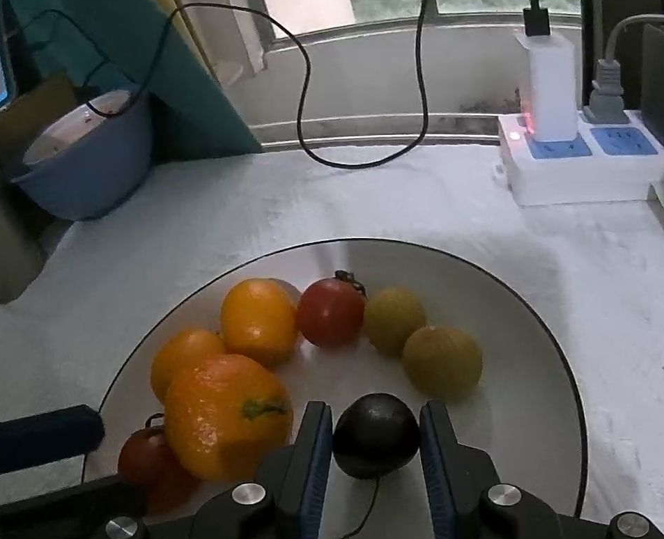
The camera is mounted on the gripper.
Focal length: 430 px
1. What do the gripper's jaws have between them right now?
A dark, round, cherry-like fruit with a thin stem is between the jaws.
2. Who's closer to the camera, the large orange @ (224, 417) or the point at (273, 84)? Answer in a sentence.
The large orange @ (224, 417) and the point at (273, 84) differ in depth, and the closer of them is the large orange @ (224, 417).
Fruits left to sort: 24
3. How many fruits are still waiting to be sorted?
There are 24 fruits left to sort.
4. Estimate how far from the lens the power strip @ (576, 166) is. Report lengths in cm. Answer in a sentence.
The power strip @ (576, 166) is at a depth of 19.3 centimetres.
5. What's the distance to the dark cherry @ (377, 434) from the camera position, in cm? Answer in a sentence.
The dark cherry @ (377, 434) lies at roughly 10.9 centimetres from the camera.
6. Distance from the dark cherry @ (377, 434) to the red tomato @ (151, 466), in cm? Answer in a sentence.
Measured in 3D, the distance from the red tomato @ (151, 466) to the dark cherry @ (377, 434) is 7.9 centimetres.
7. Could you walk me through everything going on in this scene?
A round white plate with a dark rim sits on a pale surface, holding orange citrus fruits, red tomato-like fruits, two brownish-green round fruits and a dark round one with a thin stem. A gripper reaches in from the bottom of the view, with its jaws around the dark fruit. Behind the plate are a white power strip with a plug-in adapter, a looping black cable and a blue-grey bowl off to the left.
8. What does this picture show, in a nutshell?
It shows a gripper working over a plate of assorted round fruits on a light-coloured surface, with a power strip and a bowl in the background.
